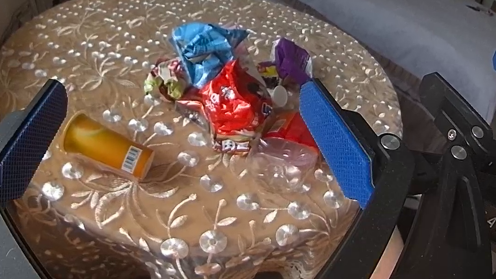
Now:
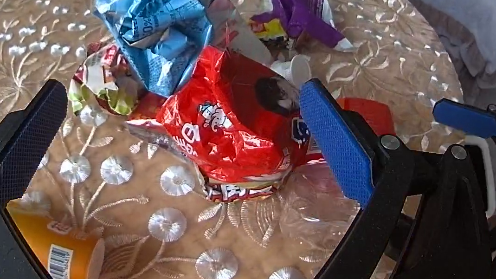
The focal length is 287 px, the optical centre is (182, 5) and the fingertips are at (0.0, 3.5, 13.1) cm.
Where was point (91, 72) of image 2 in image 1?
[163, 70]
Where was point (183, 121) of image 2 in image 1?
[212, 92]
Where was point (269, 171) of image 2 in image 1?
[248, 124]
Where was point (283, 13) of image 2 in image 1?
[278, 62]
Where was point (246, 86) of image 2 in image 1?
[243, 83]
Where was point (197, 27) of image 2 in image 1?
[225, 56]
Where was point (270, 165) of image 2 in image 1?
[248, 120]
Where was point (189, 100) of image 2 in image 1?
[217, 83]
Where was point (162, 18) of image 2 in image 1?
[209, 48]
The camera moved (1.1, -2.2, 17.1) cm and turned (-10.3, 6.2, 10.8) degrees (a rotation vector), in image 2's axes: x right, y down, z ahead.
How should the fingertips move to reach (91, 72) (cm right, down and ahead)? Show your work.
Match in image 1: (163, 70)
Lens distortion: too large to triangulate
Depth ≈ 18.9 cm
Right of the camera ≈ -6.3 cm
Down from the camera ≈ 4.7 cm
Offset = (right, down, depth) - fingertips = (-6.3, 4.7, 18.9) - (0.0, 3.5, 13.1) = (-6.3, 1.2, 5.8) cm
Between the fingers? no
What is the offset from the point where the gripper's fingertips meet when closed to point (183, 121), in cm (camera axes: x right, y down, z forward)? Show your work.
Match in image 1: (212, 92)
Lens distortion: small
Without the rotation = (212, 92) rotated by (10.3, -6.2, -10.8) degrees = (191, 34)
Shift in y = 34 - 121 = -87 px
Pixels from centre = 34 - 5 = 29 px
Depth = (focal length · move down - pixels from centre · move ahead) / shift = (287 · (-2.2) - 29 · 17.1) / (-87) = (-631.4 - 495.9) / (-87) = -1127.3 / (-87) = 13.0 cm
Right of the camera ≈ 0.1 cm
Down from the camera ≈ 5.6 cm
Offset = (right, down, depth) - fingertips = (0.1, 5.6, 13.0) - (0.0, 3.5, 13.1) = (0.1, 2.1, -0.1) cm
Between the fingers? no
